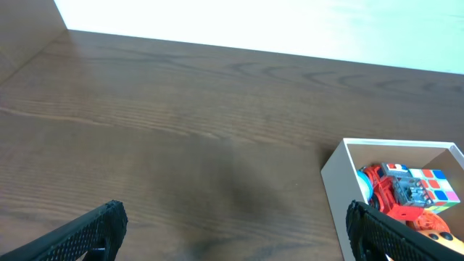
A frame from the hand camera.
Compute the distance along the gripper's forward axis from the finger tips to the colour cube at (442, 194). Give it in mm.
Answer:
199
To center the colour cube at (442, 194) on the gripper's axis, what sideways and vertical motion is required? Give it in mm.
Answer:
right 310, down 165
